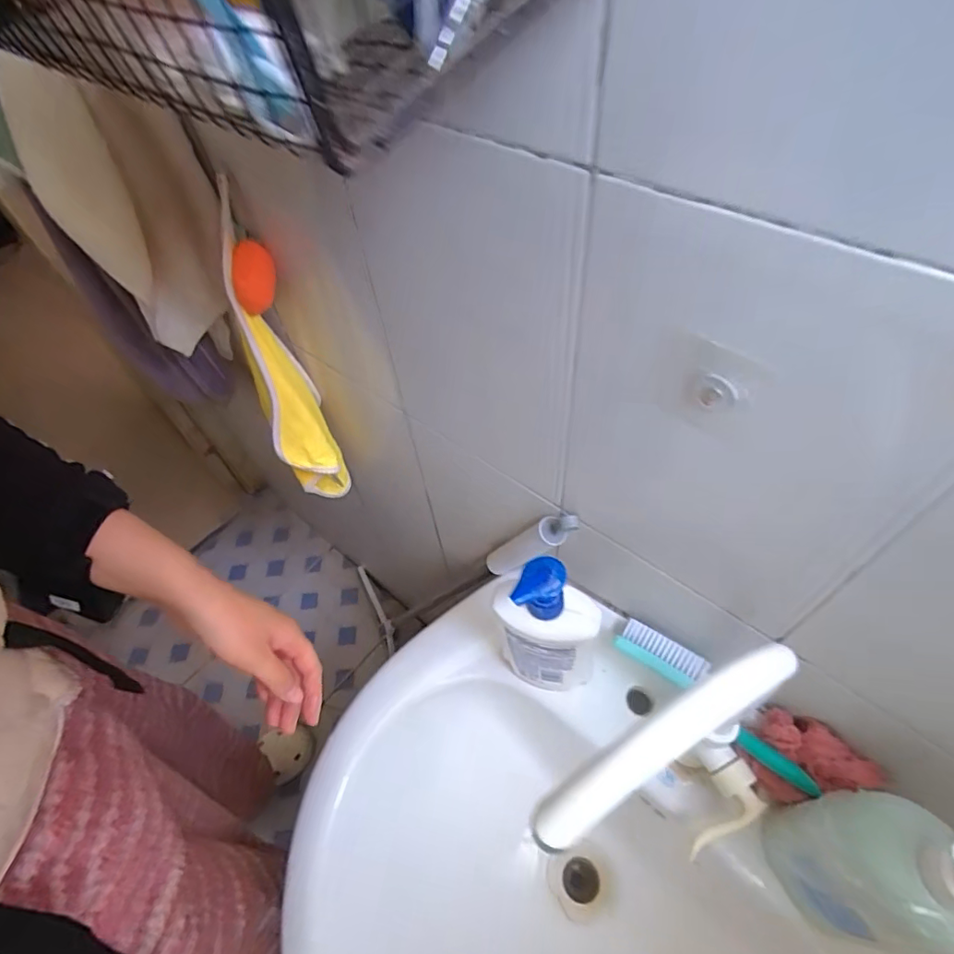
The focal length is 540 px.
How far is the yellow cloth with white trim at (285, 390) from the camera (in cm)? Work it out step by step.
Edge pixels: (254, 316), (327, 498)
Physical size ~ 24.5 cm
Size in pixels = sqrt((327 - 254)**2 + (498 - 316)**2) = 196 px
Depth = focal length * physical size / size in pixels = 540 * 24.5 / 196 = 67.5 cm
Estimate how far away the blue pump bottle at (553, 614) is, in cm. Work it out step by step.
Edge pixels: (546, 555), (546, 690)
Physical size ~ 11.7 cm
Size in pixels = 690 - 555 = 135 px
Depth = focal length * physical size / size in pixels = 540 * 11.7 / 135 = 46.8 cm
